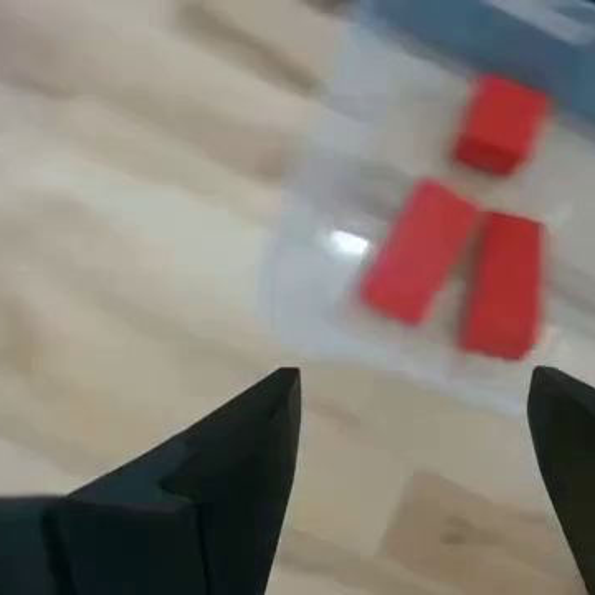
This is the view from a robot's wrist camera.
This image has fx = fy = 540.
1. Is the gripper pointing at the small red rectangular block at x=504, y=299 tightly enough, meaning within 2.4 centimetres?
No.
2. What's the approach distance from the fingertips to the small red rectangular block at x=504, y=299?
12 centimetres.
